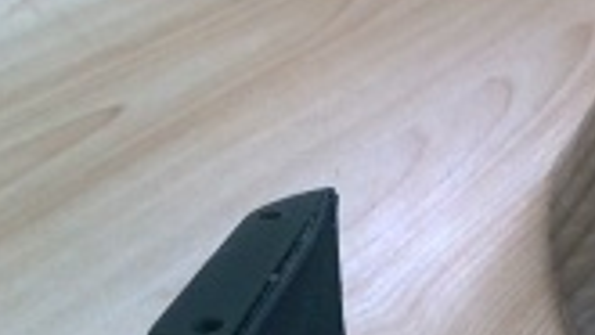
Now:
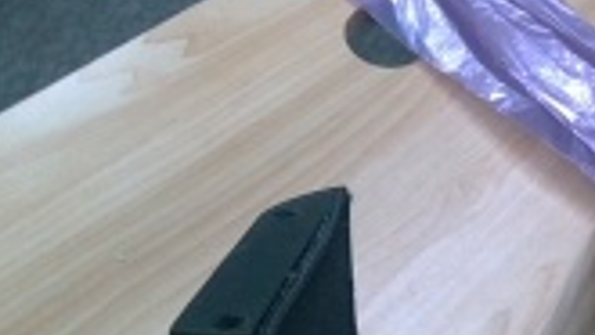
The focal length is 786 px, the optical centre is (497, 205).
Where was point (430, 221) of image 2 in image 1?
out of view
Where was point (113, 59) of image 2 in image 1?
out of view
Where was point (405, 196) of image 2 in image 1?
out of view
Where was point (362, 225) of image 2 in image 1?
out of view
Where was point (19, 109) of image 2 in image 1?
out of view
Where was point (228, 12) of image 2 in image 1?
out of view
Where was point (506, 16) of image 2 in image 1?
out of view
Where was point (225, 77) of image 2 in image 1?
out of view
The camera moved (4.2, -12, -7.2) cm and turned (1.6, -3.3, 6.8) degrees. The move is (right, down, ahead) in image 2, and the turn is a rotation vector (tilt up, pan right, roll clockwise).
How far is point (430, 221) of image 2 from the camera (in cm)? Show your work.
Match in image 1: out of view, so can't triangulate
Depth by eye ≈ 40.3 cm
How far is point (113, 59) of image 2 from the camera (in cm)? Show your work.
Match in image 1: out of view, so can't triangulate
Depth by eye ≈ 41.6 cm
